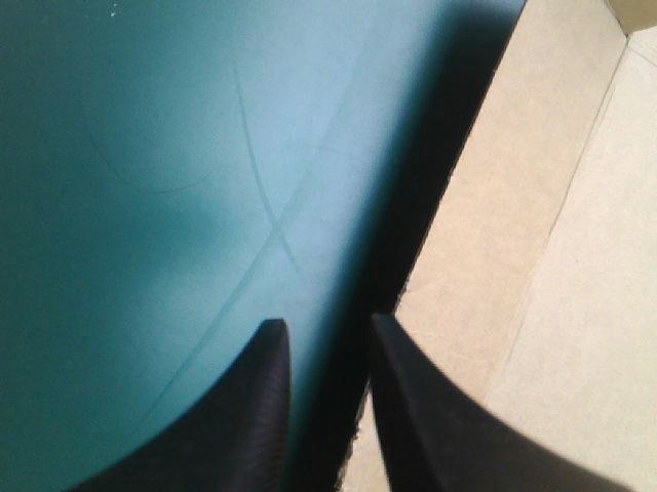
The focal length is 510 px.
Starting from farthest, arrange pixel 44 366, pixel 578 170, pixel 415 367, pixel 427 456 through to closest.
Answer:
pixel 578 170, pixel 44 366, pixel 415 367, pixel 427 456

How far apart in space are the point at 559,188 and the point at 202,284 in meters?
0.196

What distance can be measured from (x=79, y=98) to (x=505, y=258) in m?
0.219

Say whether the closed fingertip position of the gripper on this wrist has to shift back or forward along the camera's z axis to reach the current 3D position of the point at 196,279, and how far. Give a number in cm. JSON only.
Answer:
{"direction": "forward", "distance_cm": 10.4}

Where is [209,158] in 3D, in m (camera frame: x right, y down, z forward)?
(-0.049, -0.027, 0.219)

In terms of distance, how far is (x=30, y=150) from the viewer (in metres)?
0.197

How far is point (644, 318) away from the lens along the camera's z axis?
31.6 cm

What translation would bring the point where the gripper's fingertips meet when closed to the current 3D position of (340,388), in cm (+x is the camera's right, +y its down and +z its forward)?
(0.6, 5.3, 13.4)

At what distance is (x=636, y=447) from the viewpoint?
1.083ft

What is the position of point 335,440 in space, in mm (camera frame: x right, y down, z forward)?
(5, 111, 257)

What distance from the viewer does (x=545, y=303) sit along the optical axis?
0.290 meters

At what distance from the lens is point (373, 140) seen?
24.3 cm

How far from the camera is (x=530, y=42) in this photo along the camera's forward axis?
0.803 ft

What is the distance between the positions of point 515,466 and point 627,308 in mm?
297

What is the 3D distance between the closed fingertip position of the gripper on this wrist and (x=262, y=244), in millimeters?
117

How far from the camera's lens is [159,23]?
20.7 cm

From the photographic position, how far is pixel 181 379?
22.7 centimetres

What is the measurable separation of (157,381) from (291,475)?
0.083 metres

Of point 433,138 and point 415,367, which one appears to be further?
point 433,138

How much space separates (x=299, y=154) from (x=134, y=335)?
0.107 meters

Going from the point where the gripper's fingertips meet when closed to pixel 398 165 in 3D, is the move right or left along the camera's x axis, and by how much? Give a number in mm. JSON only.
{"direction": "right", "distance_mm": 35}

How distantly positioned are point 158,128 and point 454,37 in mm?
147

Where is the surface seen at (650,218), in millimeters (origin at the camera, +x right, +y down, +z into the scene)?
(194, -1, 306)

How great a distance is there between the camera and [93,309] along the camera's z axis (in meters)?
0.211

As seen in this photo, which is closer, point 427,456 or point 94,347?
point 427,456

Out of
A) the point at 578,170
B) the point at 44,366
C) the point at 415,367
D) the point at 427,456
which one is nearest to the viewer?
the point at 427,456

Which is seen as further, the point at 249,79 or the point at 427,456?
the point at 249,79
